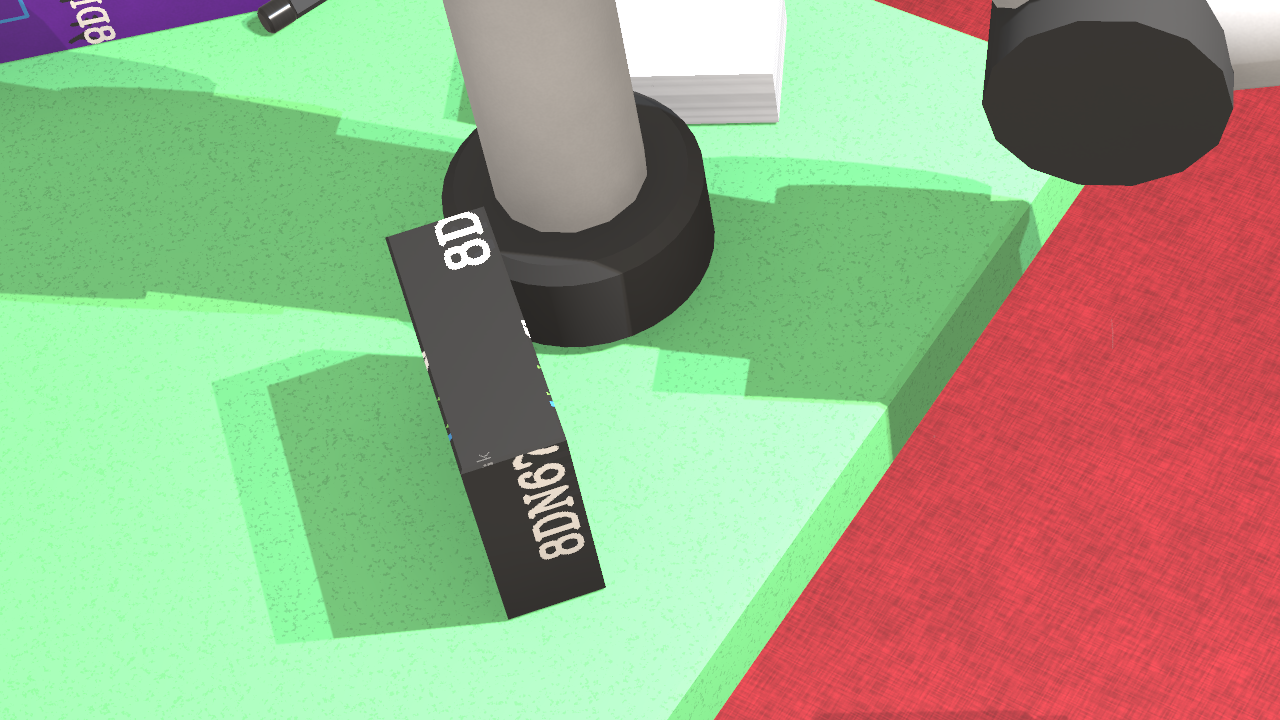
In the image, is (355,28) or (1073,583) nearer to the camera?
(355,28)

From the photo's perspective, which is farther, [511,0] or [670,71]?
[670,71]

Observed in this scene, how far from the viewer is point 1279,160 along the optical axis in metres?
1.61

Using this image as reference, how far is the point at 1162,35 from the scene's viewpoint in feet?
1.83

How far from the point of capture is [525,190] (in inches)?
26.77

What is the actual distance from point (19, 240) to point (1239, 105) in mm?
1055

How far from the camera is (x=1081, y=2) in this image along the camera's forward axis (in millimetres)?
563

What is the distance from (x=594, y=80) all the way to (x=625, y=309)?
73mm

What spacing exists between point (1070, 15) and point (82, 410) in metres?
0.31

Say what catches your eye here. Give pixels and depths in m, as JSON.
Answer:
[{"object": "box", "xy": [497, 412], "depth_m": 0.615}]

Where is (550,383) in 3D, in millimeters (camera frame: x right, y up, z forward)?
(-25, -6, 705)

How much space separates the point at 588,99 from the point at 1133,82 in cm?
14.9

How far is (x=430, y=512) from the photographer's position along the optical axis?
68.4 centimetres

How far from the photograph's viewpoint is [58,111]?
0.79 meters

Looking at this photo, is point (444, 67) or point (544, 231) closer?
point (544, 231)

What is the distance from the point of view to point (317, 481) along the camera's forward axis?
69.5 centimetres

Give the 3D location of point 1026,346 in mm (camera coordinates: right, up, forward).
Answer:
(235, 8, 1547)

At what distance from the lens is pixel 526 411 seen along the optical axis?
614 mm
